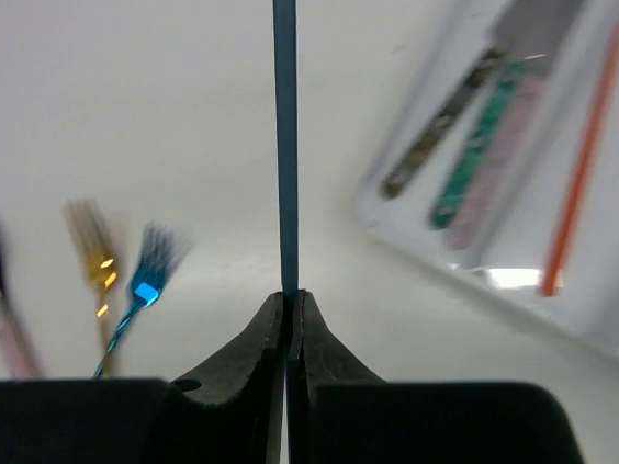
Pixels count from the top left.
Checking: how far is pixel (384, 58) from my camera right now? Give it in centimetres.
29.3cm
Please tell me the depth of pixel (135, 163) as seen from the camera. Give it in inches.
12.0in
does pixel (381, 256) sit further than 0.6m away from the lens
no
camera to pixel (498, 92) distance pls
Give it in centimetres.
27.0cm
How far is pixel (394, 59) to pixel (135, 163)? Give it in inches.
7.5in
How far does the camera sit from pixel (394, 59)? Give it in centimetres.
29.2cm
